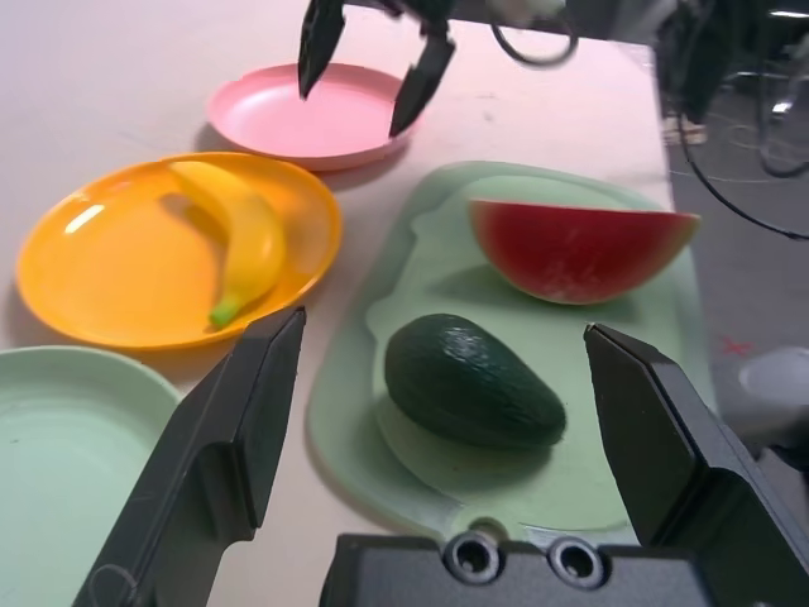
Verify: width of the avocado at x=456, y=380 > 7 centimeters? No
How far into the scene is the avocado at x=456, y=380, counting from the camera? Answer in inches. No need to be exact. 8 inches from the camera.
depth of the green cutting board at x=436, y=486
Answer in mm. Roughly 233 millimeters from the viewpoint.
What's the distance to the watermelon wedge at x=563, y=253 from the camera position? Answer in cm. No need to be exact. It's 30 centimeters away.
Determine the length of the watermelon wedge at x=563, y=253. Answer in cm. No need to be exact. close to 11 centimeters
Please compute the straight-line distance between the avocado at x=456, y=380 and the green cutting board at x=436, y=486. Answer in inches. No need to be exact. Somewhere around 2 inches.
